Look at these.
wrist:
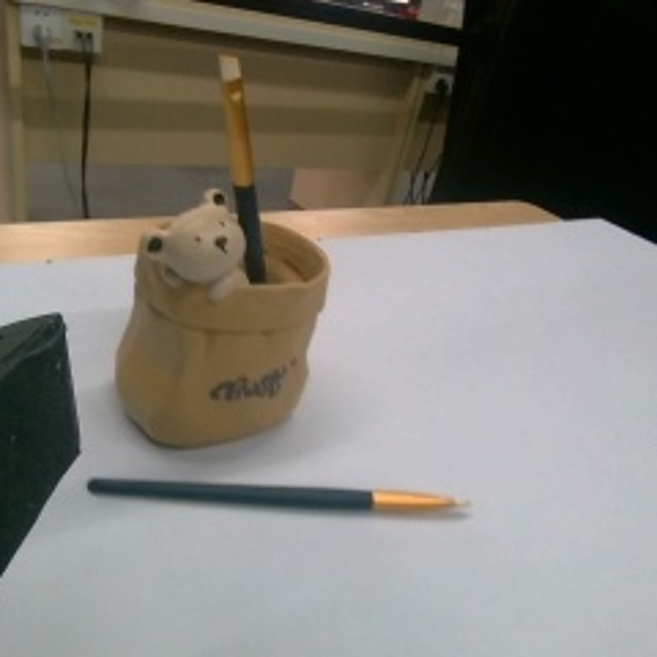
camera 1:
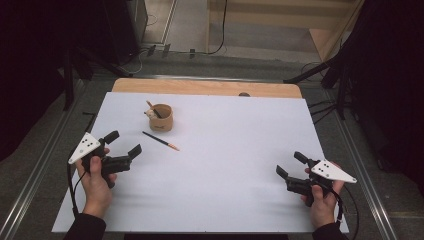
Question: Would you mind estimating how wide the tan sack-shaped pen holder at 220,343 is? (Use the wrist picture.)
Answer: around 7.5 cm

